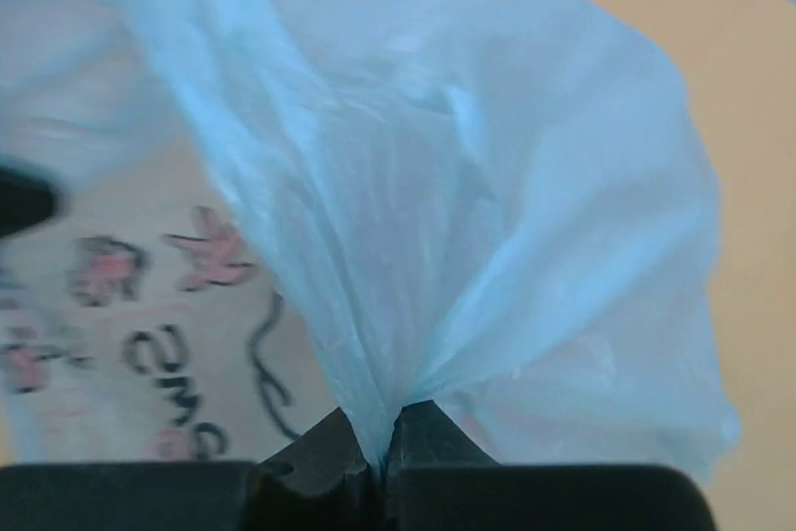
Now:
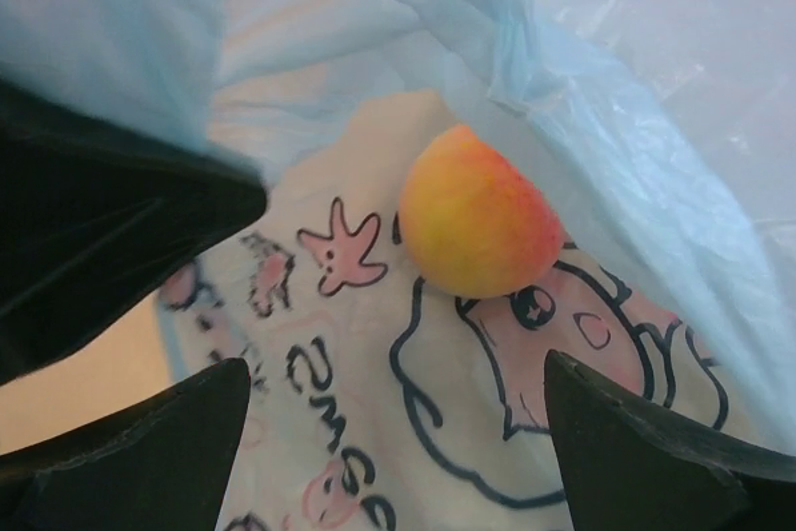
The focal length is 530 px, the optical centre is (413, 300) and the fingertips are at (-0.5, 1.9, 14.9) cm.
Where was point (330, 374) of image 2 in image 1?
[183, 356]
